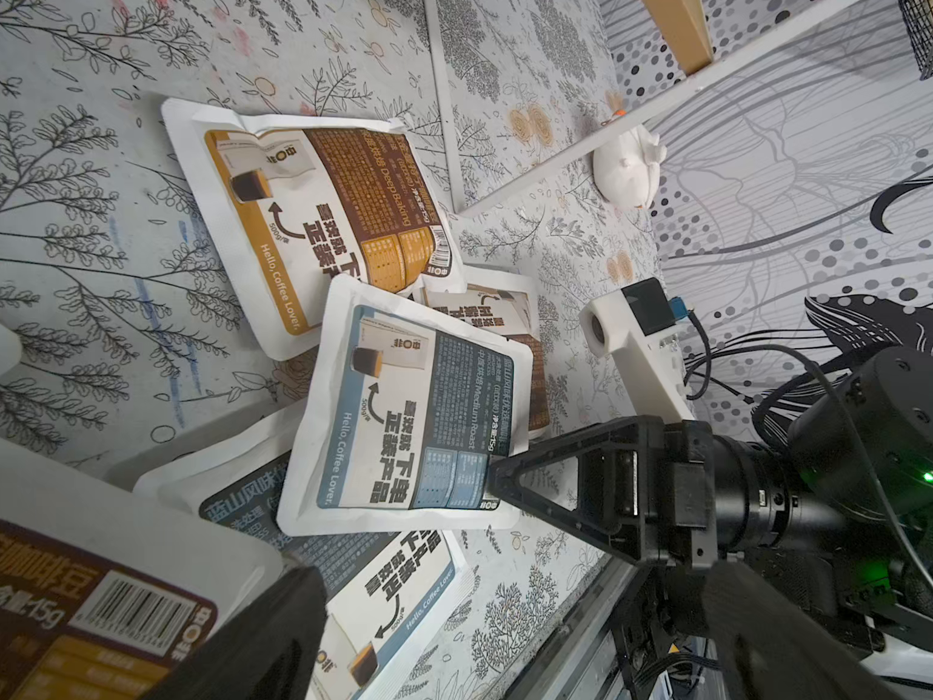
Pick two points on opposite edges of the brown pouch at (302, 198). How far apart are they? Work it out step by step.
Physical size: about 10.3 cm
Edge pixels: (211, 237), (412, 153)
Size in pixels = sqrt((412 - 211)^2 + (237 - 153)^2) = 218 px
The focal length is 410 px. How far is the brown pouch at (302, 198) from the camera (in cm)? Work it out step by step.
Depth = focal length * physical size / size in pixels = 410 * 10.3 / 218 = 19.4 cm
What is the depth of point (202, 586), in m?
0.112
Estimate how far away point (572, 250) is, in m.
0.402
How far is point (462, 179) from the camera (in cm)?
29.2
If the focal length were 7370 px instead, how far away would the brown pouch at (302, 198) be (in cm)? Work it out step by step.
Depth = focal length * physical size / size in pixels = 7370 * 10.3 / 218 = 348.2 cm
